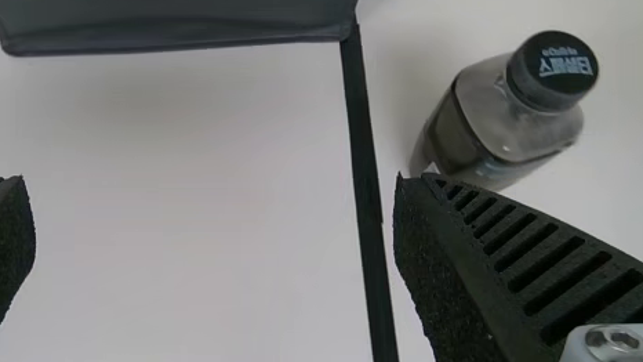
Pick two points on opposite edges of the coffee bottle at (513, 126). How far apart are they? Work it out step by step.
True size ~ 6.7 cm
Edge pixels: (476, 64), (537, 166)
Apparent size = sqrt((537 - 476)**2 + (166 - 64)**2) = 119 px
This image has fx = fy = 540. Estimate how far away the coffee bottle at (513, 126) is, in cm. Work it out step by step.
Distance from the camera = focal length * true size / apparent size = 540 * 6.7 / 119 = 30.4 cm
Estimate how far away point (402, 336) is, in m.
0.376
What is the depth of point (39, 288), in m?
0.386
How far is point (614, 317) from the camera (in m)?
0.072
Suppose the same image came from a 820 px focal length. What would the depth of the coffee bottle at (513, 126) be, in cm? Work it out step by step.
Distance from the camera = focal length * true size / apparent size = 820 * 6.7 / 119 = 46.2 cm
